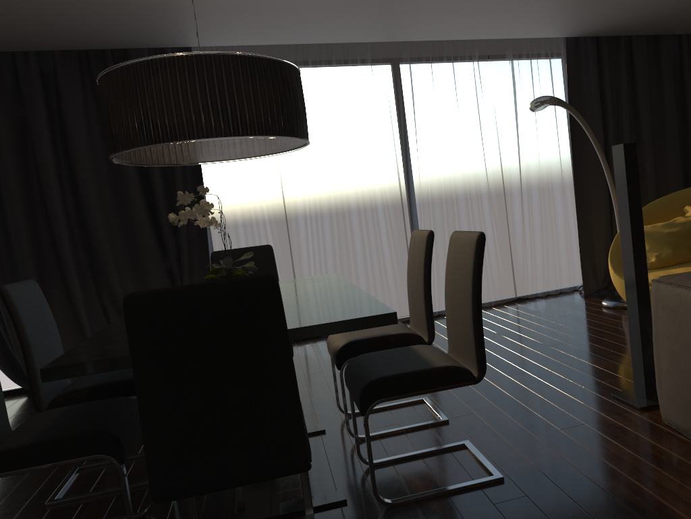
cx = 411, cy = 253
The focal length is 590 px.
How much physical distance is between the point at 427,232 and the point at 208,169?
282 centimetres

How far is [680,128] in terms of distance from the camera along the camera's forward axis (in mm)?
6350

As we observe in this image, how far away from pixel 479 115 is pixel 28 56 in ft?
12.4

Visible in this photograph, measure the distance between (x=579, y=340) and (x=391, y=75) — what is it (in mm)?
2971

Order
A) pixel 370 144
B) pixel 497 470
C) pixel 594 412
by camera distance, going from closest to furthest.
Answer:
pixel 497 470 < pixel 594 412 < pixel 370 144

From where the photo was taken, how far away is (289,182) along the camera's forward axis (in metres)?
5.27

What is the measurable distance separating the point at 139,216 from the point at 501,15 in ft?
10.7

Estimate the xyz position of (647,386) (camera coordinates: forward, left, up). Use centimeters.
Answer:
(292, -116, -65)

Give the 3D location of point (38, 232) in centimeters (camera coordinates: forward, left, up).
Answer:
(448, 281, 16)

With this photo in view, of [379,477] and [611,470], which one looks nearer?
[611,470]

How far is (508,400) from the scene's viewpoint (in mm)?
3191

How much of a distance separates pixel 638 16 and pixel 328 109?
2.84 meters

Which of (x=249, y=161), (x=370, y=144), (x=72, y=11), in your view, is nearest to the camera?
(x=72, y=11)

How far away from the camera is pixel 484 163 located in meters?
5.85

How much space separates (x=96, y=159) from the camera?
4621 millimetres

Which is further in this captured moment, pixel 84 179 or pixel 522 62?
pixel 522 62

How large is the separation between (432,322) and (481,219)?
3.10 metres

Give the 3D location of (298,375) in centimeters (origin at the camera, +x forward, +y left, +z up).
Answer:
(422, 80, -87)

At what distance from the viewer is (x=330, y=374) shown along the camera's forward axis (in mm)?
4140

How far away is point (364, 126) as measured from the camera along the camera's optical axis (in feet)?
18.1

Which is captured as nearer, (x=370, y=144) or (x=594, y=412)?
(x=594, y=412)

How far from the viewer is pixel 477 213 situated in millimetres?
5890

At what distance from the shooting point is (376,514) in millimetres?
2155
